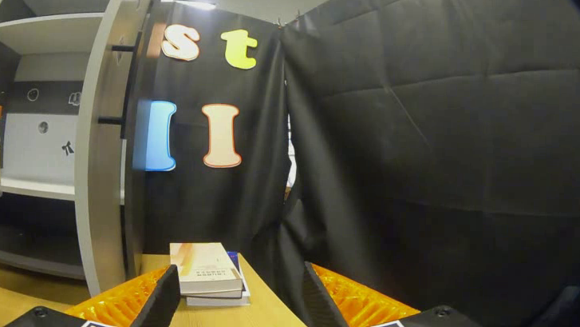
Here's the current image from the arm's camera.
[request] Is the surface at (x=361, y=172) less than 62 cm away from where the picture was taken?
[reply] No
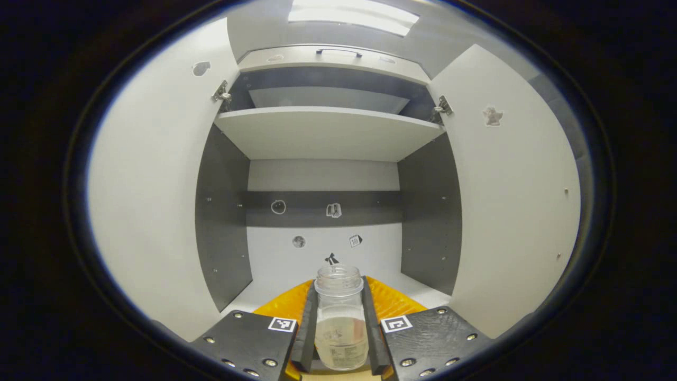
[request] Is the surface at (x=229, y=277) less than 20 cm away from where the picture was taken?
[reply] No
